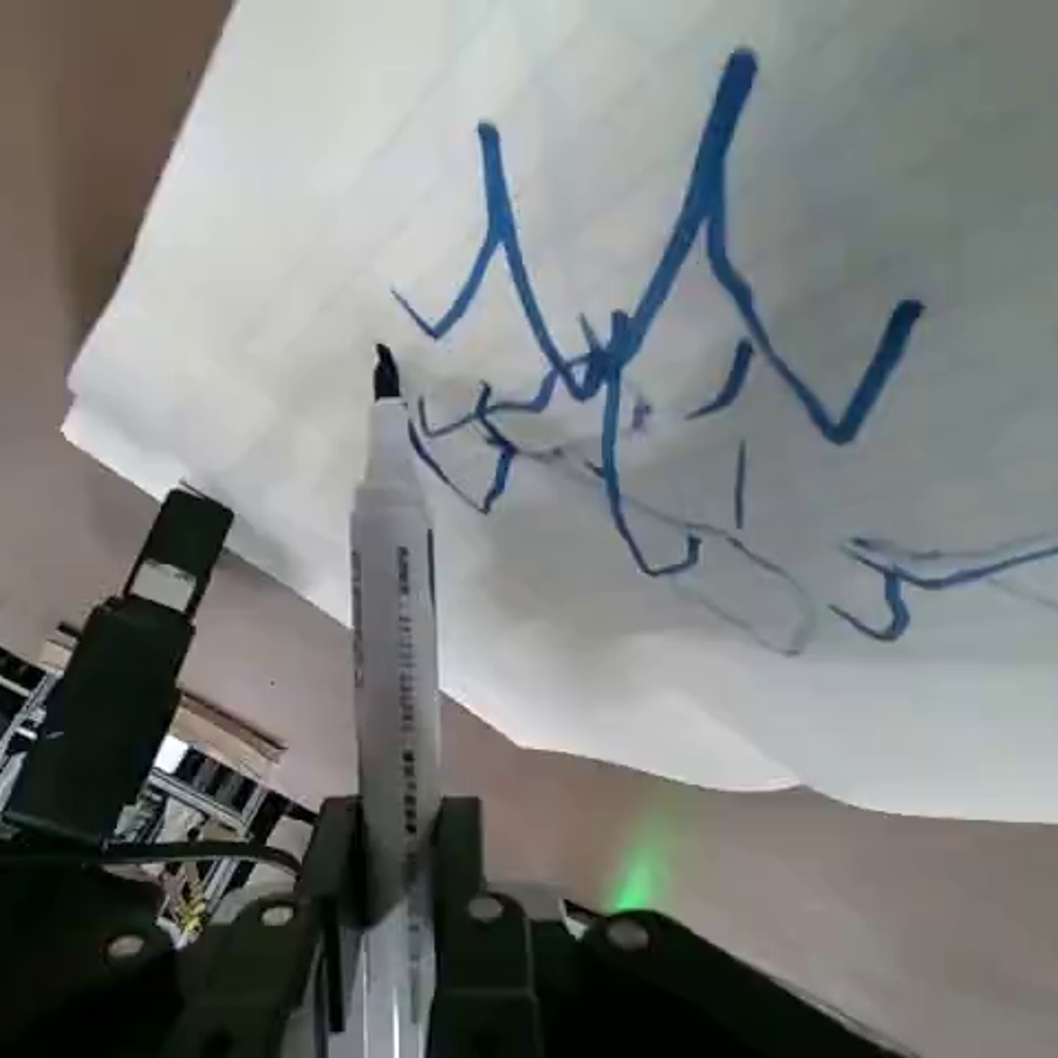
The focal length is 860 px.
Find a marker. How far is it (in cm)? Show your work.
Pixel: (391, 527)
Edge pixels: (355, 703), (438, 700)
Apparent span = √((438 - 355)² + (703 - 700)²) = 83 px
Physical span ≈ 1.4 cm
Depth = focal length × physical span / apparent span = 860 × 1.4 / 83 = 14.5 cm
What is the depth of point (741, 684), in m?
0.194
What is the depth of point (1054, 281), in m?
0.086
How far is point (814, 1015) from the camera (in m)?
0.087
